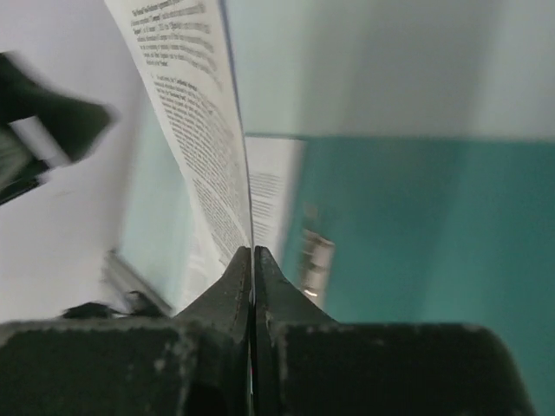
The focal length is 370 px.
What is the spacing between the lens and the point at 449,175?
0.991 ft

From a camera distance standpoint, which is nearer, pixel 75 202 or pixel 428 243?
pixel 428 243

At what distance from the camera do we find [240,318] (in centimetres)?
7.9

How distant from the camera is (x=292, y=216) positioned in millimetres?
427

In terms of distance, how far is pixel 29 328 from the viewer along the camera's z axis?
3.4cm

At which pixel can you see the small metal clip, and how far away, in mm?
(316, 260), 390 mm

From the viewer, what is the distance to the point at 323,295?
381mm

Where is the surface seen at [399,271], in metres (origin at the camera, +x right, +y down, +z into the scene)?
(0.102, 0.054, 0.323)

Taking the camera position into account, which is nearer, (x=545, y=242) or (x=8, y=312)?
(x=545, y=242)

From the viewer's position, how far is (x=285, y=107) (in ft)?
1.495

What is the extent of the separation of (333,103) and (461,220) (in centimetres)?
18.1

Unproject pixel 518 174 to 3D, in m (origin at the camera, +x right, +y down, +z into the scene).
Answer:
(0.165, -0.023, 0.268)

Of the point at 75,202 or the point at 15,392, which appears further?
the point at 75,202

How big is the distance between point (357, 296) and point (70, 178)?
0.660 meters

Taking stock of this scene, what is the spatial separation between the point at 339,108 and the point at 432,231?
0.527ft

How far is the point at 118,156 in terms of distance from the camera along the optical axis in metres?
0.807

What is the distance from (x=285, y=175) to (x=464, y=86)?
205 mm

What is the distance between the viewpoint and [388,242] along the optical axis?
0.335 metres
